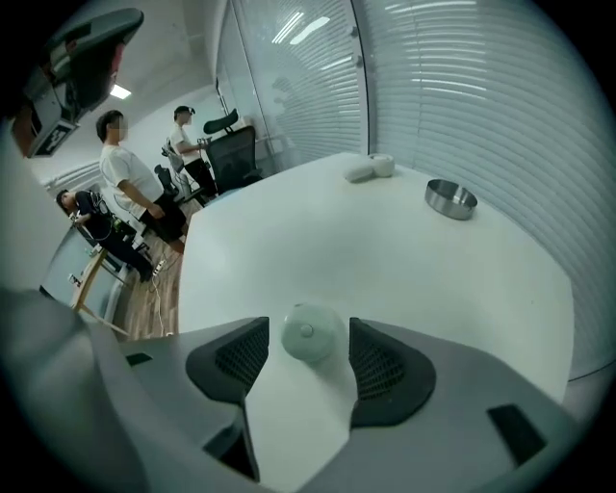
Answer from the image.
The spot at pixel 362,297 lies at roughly 143 millimeters from the camera.
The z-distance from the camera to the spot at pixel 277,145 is 1091 millimeters.
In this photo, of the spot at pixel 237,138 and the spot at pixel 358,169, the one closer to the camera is the spot at pixel 358,169.
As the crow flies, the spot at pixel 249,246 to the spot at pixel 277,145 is 1238 millimeters.
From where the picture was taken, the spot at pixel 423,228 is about 185 millimeters away.
